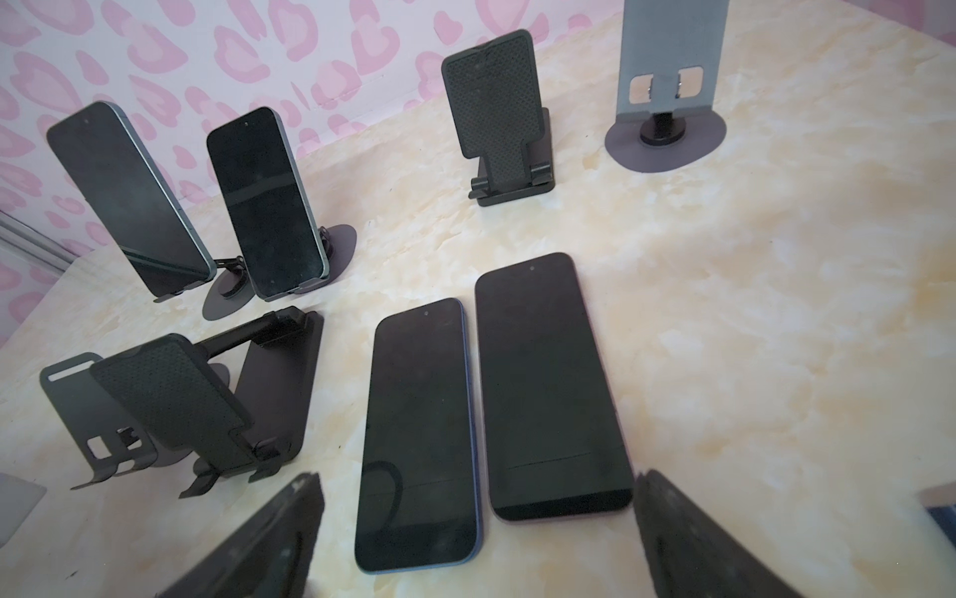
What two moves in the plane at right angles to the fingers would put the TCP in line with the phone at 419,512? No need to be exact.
Left by 3 cm and down by 9 cm
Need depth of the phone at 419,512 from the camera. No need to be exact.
18 cm
